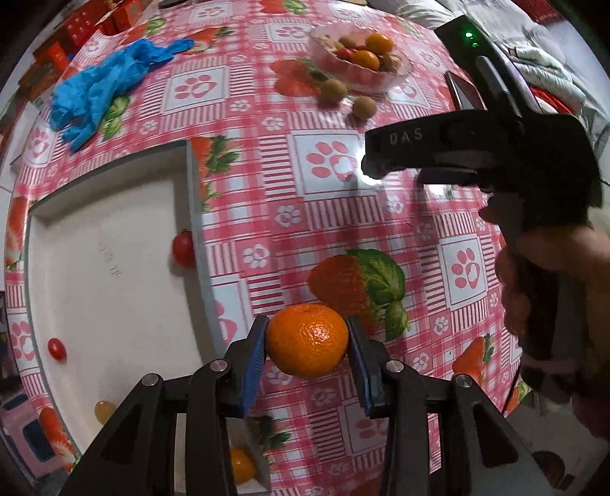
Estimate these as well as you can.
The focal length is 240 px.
The camera sees pixel (x=300, y=281) at a depth of 183 millimetres.
Pixel (x=236, y=294) is at a depth of 173 millimetres.
As for pixel (x=241, y=316) and pixel (x=438, y=246), the farther away is pixel (x=438, y=246).
Pixel (x=321, y=60) is at a depth of 181 millimetres.
In this image, the depth of pixel (x=151, y=168) is roughly 157 millimetres.
The distance between the lens and pixel (x=326, y=444) is 169 millimetres.
Pixel (x=300, y=281) and pixel (x=241, y=316) are 53 millimetres apart.
